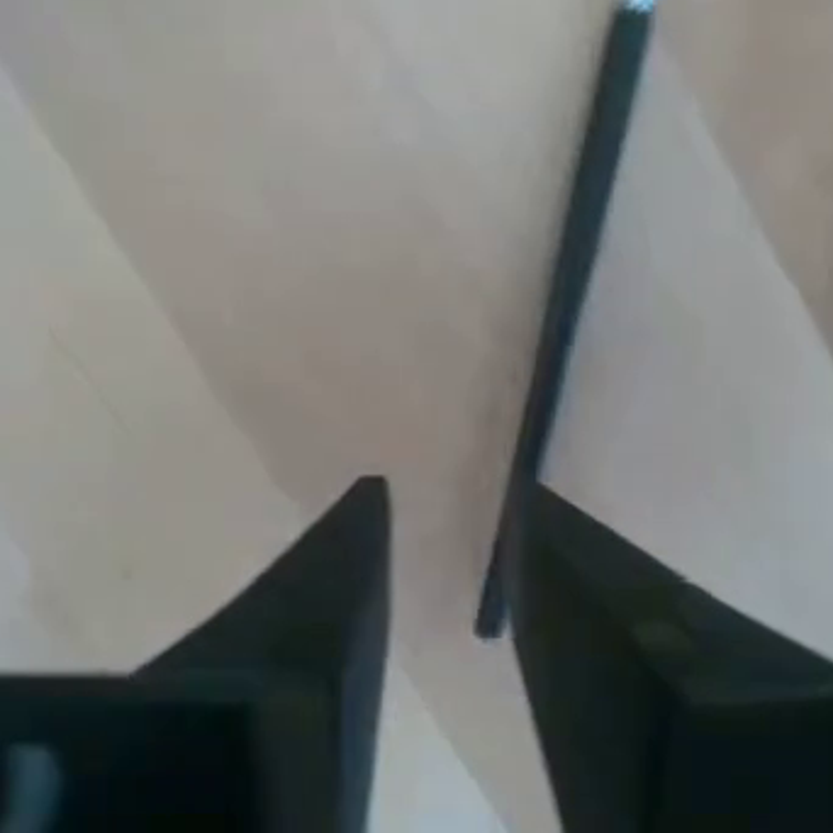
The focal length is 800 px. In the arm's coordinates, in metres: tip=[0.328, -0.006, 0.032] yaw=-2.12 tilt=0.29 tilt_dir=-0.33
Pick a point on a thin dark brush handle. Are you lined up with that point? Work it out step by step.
Thin dark brush handle: pixel (573, 276)
Where the gripper would land: (446, 486)
Error right in the picture: about 0.020 m
Error up in the picture: about 0.036 m
Picture right, in the arm's axes = (cos(yaw), sin(yaw)) = (cos(-2.12), sin(-2.12)) = (-0.522, -0.853)
Picture up, in the arm's axes = (-sin(yaw), cos(yaw)) = (0.853, -0.522)
Move = error right * picture right + error up * picture up = 0.020 * (-0.522, -0.853) + 0.036 * (0.853, -0.522) = (0.020, -0.036) m
Target = tip + move = (0.328, -0.006) + (0.020, -0.036) = (0.348, -0.042) m
Distance to move = sqrt(0.020^2 + (-0.036)^2) = 0.041 m
Lined up (within 0.02 m)? 0.041 >= 0.02, so no
